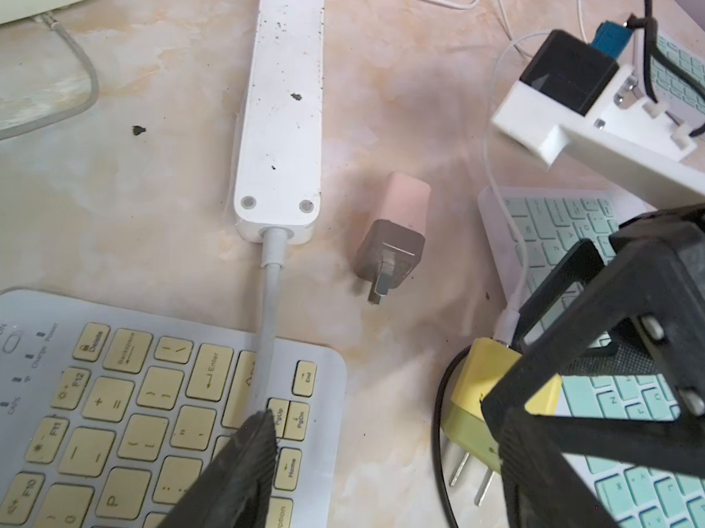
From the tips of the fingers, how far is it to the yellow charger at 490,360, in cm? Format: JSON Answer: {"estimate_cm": 10.2}
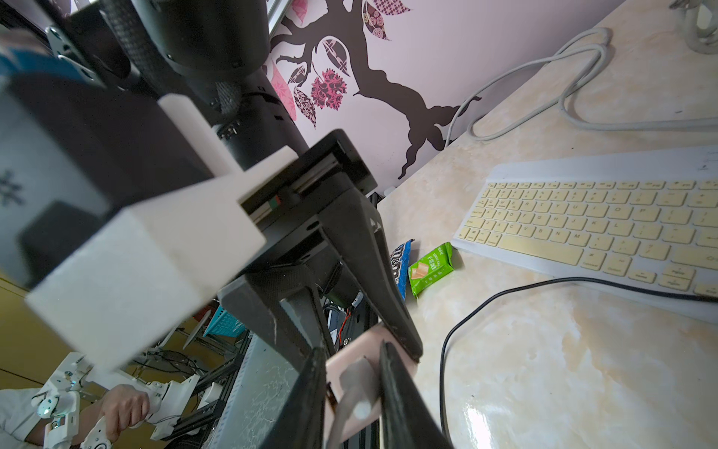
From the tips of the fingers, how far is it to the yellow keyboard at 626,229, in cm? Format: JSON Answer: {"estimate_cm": 29.5}
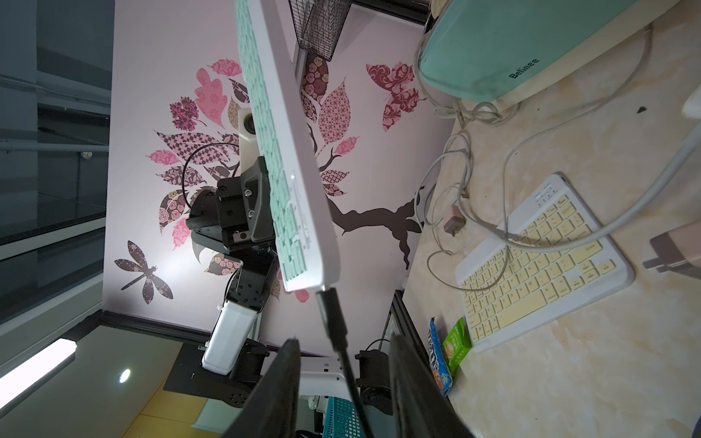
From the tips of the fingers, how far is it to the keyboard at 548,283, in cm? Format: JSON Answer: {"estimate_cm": 33.1}
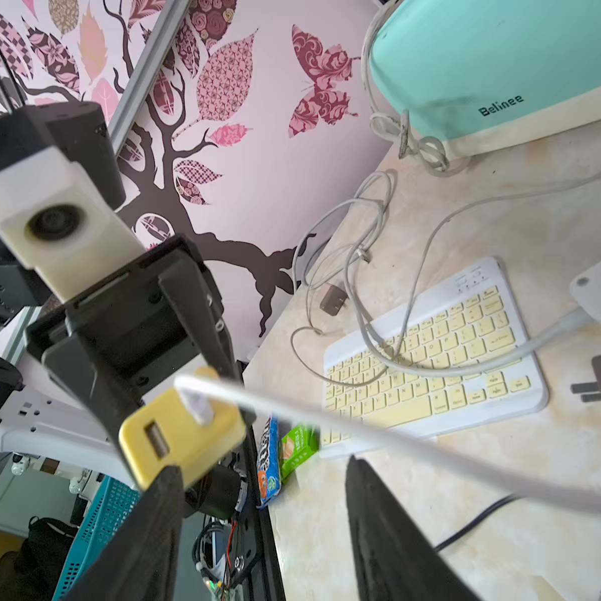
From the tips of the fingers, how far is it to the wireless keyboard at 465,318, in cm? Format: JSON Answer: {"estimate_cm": 31.3}
